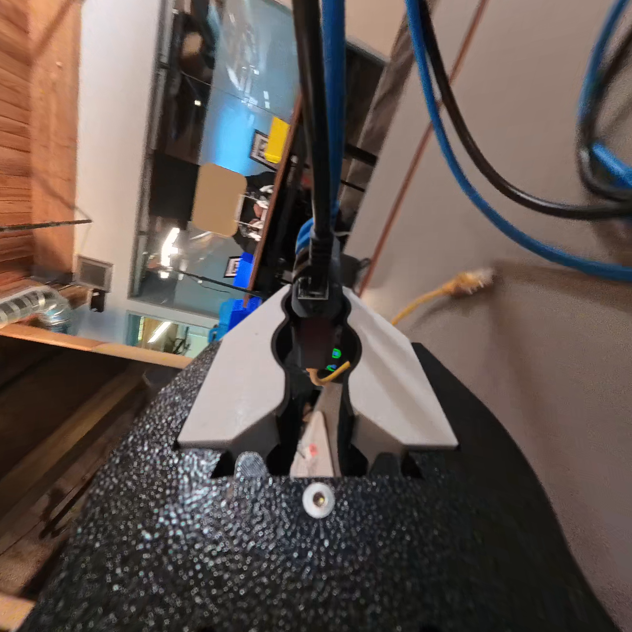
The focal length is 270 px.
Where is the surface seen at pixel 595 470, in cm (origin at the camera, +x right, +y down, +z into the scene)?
(12.0, 6.6, 11.4)

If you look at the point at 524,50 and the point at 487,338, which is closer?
the point at 487,338

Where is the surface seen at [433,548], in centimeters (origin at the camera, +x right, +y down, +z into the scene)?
(1.9, 3.8, 4.4)

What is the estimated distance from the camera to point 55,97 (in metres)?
2.73

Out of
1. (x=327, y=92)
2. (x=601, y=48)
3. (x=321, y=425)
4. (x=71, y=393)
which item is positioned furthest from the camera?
(x=71, y=393)

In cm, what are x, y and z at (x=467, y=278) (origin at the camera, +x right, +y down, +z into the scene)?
(11.3, -2.8, 19.8)

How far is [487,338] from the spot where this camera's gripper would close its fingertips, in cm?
12.4

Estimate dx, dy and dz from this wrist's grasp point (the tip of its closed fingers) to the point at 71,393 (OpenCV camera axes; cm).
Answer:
(-230.7, 74.4, 234.8)

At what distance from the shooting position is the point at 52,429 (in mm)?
2220

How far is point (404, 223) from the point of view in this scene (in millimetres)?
333

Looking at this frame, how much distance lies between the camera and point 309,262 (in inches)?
3.93

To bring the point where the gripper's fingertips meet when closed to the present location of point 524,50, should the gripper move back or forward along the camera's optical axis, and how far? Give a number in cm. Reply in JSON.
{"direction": "forward", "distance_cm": 6.5}

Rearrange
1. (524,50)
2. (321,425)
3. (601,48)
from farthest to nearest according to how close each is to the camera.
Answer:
(321,425)
(524,50)
(601,48)

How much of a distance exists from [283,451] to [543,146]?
340 millimetres

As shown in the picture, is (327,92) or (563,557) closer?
(563,557)

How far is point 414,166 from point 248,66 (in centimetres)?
383.7

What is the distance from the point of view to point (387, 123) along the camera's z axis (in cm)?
261.3

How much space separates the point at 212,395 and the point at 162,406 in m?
0.01

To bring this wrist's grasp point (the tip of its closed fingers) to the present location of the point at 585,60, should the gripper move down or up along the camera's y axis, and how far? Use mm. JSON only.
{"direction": "up", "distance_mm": 143}

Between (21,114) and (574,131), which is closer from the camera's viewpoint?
(574,131)

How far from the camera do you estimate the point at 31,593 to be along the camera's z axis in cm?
206.0

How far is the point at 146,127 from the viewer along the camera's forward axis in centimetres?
299.9

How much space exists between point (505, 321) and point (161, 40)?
429.0 centimetres

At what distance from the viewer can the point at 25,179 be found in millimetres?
2878

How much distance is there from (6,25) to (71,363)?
3.04 metres

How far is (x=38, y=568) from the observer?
2.13 meters

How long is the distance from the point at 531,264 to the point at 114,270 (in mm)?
4396
